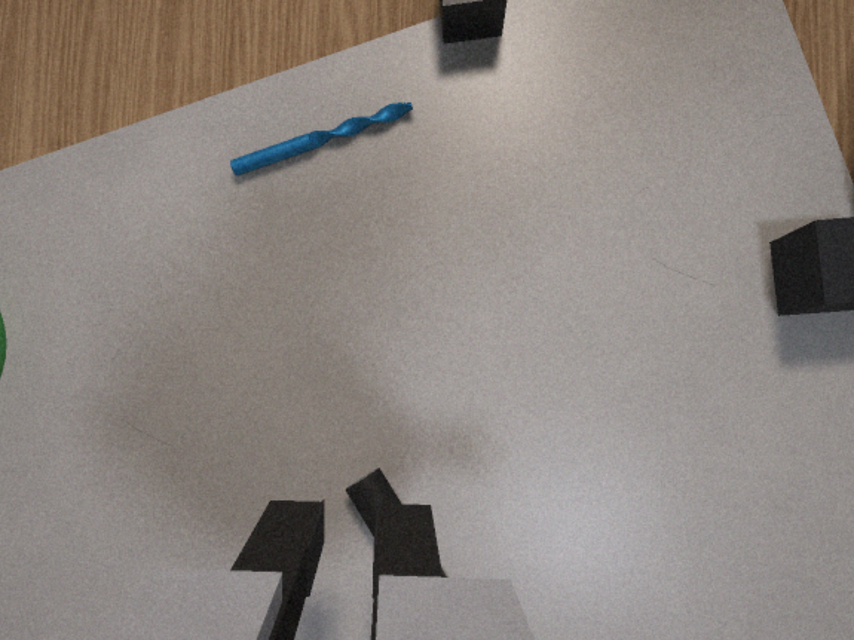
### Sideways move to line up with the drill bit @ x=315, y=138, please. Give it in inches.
0.7 inches to the left.

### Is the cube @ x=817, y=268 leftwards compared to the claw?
No.

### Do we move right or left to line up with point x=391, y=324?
Right.

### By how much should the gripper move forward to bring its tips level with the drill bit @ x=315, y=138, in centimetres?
7.8 centimetres.

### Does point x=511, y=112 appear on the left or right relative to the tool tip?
Right.

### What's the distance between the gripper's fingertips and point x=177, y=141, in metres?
0.165 metres.

